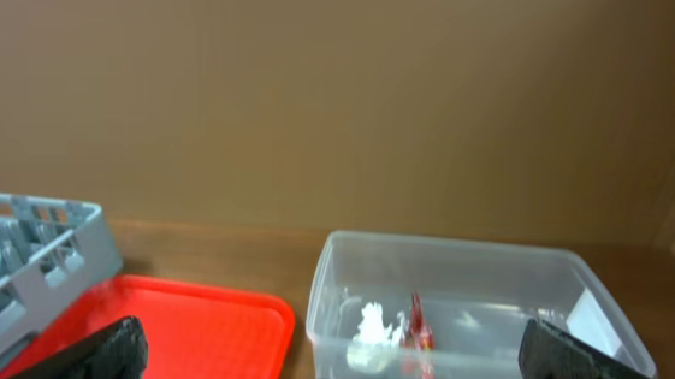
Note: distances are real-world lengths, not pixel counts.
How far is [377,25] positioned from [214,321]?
454 millimetres

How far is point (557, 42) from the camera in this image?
0.532m

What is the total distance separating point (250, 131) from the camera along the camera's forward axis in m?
0.626

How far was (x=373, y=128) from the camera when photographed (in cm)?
60.9

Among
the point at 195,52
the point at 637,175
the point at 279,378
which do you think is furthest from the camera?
the point at 637,175

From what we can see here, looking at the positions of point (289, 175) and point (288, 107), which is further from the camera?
point (289, 175)

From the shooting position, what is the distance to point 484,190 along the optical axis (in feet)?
2.117

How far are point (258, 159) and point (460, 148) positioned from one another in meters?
0.326

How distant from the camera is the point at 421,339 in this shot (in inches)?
18.37

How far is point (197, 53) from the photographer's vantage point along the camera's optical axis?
57.3 centimetres

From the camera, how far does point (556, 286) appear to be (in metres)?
0.500

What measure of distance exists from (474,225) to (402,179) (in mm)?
155

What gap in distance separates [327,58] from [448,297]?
380 mm

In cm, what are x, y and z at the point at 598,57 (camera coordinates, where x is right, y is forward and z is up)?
(35.8, 53.6, 18.1)

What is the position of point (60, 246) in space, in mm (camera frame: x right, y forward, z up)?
(-355, 492, -73)

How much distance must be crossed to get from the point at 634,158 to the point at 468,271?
33.4cm

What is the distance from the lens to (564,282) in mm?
487

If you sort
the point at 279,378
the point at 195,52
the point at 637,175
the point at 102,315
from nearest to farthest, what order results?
the point at 279,378 → the point at 102,315 → the point at 195,52 → the point at 637,175

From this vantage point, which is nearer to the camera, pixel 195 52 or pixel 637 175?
pixel 195 52

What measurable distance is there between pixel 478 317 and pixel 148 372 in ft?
1.354

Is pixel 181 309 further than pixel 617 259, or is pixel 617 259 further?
pixel 617 259

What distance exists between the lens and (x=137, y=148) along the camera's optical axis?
25.78 inches

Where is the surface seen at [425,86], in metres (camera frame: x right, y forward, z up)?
(0.128, 0.573, 0.151)
